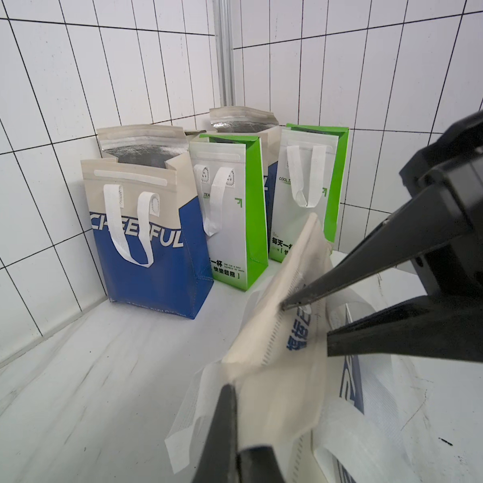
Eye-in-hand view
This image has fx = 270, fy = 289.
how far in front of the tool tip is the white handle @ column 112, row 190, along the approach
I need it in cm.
36.2 centimeters

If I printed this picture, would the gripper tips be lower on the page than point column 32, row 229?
yes

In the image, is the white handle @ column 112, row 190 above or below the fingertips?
above

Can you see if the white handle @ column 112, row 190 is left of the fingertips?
yes

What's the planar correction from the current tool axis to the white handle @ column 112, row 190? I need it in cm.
left 18.8 centimeters, down 3.7 centimeters

